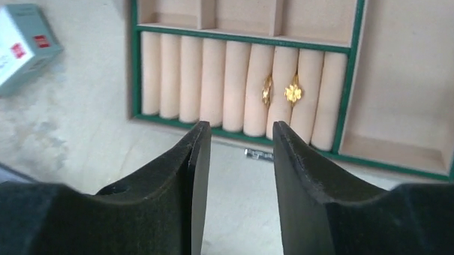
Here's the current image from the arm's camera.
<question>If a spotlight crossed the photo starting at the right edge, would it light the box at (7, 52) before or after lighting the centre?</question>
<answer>after</answer>
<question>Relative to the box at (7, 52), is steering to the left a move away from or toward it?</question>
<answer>toward</answer>
